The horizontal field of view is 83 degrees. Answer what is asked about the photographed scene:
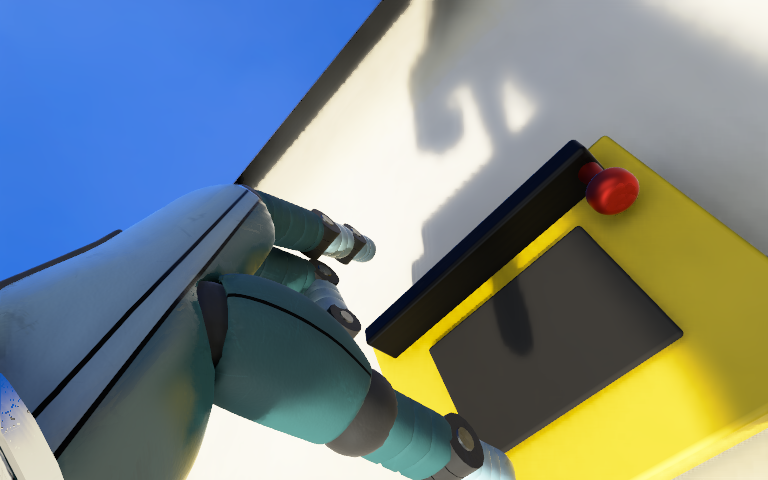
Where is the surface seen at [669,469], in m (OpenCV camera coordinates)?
(0.082, 0.066, 0.125)

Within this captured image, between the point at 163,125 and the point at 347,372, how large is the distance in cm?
28.0

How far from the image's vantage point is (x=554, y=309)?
15.4cm

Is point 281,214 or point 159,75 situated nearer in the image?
point 281,214

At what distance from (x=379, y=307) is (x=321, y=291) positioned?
0.134 meters

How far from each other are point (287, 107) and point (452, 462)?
0.902ft

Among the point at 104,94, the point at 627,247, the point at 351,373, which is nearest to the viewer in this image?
the point at 351,373

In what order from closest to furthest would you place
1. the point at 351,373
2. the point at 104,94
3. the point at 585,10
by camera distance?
1. the point at 351,373
2. the point at 585,10
3. the point at 104,94

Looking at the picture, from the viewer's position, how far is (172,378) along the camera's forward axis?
63mm

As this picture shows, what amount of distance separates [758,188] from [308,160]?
32.6 centimetres

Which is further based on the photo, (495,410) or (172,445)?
(495,410)

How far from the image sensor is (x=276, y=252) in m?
0.140

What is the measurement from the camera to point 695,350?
0.125 meters

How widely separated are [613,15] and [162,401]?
0.266 m

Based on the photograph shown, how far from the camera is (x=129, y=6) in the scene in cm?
24.6

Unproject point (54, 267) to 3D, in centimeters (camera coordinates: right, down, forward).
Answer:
(-5.2, 0.4, 6.9)

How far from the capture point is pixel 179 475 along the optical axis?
6.4cm

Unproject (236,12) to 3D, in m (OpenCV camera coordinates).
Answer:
(-0.089, -0.138, 0.263)

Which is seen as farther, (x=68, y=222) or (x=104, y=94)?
(x=68, y=222)

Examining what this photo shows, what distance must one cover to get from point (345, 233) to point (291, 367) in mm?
88

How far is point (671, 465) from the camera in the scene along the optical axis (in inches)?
4.77

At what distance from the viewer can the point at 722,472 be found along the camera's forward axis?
0.140m

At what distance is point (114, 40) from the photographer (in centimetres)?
25.5
